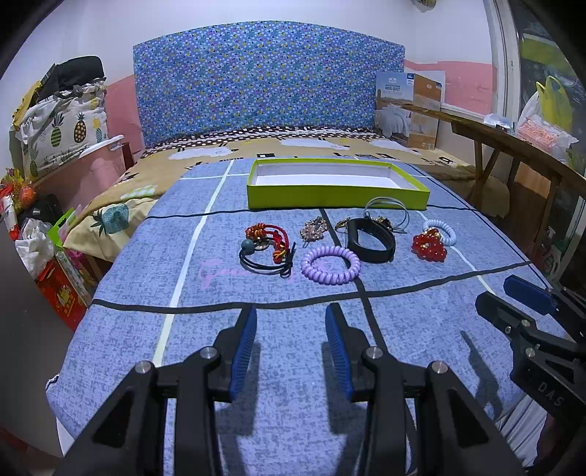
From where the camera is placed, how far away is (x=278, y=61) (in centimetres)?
106.7

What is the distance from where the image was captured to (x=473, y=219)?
0.981ft

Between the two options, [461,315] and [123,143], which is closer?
[461,315]

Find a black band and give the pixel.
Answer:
(372, 239)

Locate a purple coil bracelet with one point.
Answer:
(330, 264)

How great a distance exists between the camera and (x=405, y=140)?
1.177 metres

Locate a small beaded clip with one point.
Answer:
[314, 228]

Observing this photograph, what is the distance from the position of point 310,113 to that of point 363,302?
153.3cm

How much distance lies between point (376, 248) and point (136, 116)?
165.1 cm

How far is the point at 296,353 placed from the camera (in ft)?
0.444

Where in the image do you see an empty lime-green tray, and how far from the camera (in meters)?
[335, 195], 0.291 meters

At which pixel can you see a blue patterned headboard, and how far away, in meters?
(269, 76), 1.128 meters

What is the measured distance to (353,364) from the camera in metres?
0.072

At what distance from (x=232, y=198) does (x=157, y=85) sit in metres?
1.418

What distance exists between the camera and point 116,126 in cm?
100.5

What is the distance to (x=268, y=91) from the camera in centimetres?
119.3

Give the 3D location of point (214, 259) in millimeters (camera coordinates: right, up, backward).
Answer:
(-73, -8, -211)

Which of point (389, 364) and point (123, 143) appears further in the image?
point (123, 143)

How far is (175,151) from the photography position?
983 millimetres

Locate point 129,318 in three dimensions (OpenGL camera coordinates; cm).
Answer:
(-13.3, -5.5, -14.6)

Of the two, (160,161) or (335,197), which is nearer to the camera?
(335,197)

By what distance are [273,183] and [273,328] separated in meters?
0.286
